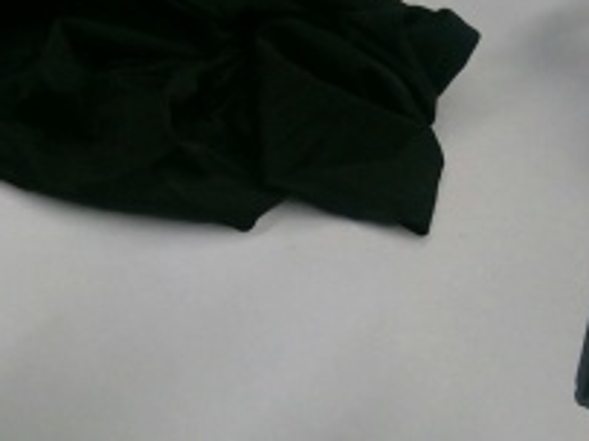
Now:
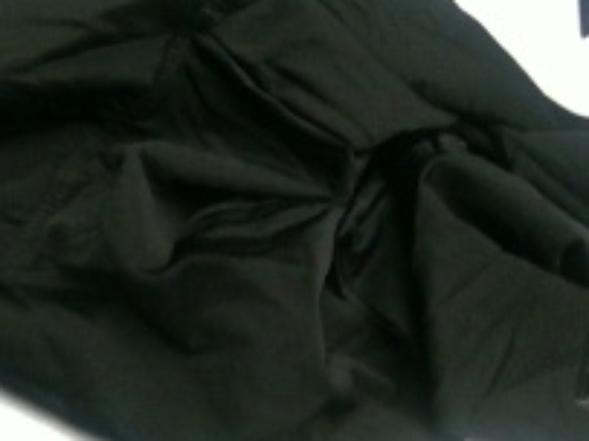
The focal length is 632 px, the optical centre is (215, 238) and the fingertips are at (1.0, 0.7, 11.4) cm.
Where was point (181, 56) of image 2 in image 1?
out of view
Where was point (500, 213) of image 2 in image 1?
[320, 57]
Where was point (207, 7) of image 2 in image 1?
out of view
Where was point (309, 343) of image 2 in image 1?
[159, 119]
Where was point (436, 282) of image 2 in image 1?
[263, 96]
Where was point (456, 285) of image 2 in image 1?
[277, 97]
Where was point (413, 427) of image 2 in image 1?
[246, 187]
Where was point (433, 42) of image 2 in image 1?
out of view
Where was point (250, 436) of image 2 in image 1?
[123, 174]
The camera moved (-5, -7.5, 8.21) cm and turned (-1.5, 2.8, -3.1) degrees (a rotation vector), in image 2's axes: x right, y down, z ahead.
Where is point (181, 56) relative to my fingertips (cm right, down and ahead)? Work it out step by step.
In image 1: out of view, so can't triangulate
Depth by eye ≈ 18.4 cm
Right of the camera = (x - centre x) × depth / focal length = (181 - 215) × 18.4 / 632 = -1.0 cm
Down from the camera = (y - centre y) × depth / focal length = (56 - 238) × 18.4 / 632 = -5.3 cm
Offset = (right, down, depth) - fingertips = (-1.0, -5.3, 18.4) - (1.0, 0.7, 11.4) = (-2.0, -6.0, 7.0) cm
Between the fingers? no
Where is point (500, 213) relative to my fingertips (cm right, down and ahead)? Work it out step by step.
In image 1: (320, 57)
Lens distortion: small
Corrected for the turn = (320, 57) rotated by (1.5, -2.8, 3.1) degrees = (299, 45)
Parallax in x = 299 - 500 = -201 px
Pixels from centre = 299 - 215 = 84 px
Depth = (focal length × move right - pixels from centre × move ahead) / parallax = (632 × (-5) - 84 × 8.21) / (-201) = (-3160 - 689.64) / (-201) = -3849.64 / (-201) = 19.2 cm
Right of the camera = (x - centre x) × depth / focal length = (500 - 215) × 19.2 / 632 = 8.7 cm
Down from the camera = (y - centre y) × depth / focal length = (213 - 238) × 19.2 / 632 = -0.8 cm
Offset = (right, down, depth) - fingertips = (8.7, -0.8, 19.2) - (1.0, 0.7, 11.4) = (7.7, -1.5, 7.8) cm
Between the fingers? no
